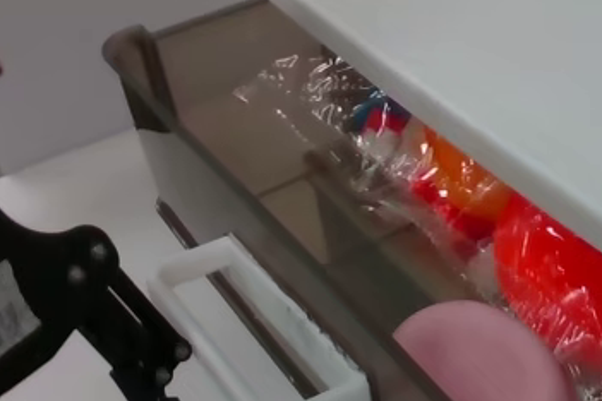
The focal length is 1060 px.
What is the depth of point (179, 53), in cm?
45.3
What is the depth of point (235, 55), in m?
0.465
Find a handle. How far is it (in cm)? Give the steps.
Position in the image: (347, 398)
Opposite edges: (221, 386), (300, 311)
Apparent span = √((300 - 221)² + (386 - 311)²) = 109 px
Physical span ≈ 3.7 cm
Depth = focal length · physical span / apparent span = 1060 · 3.7 / 109 = 36.0 cm
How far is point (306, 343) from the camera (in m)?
0.356
